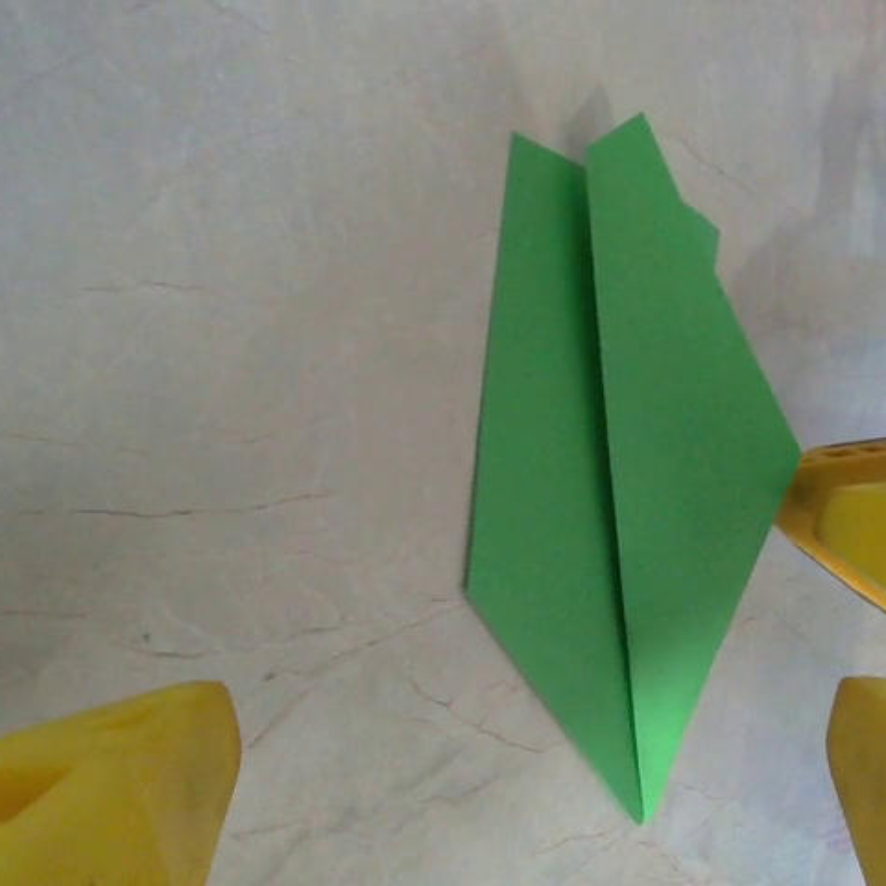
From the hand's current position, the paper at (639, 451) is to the right.
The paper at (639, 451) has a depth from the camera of eight inches.
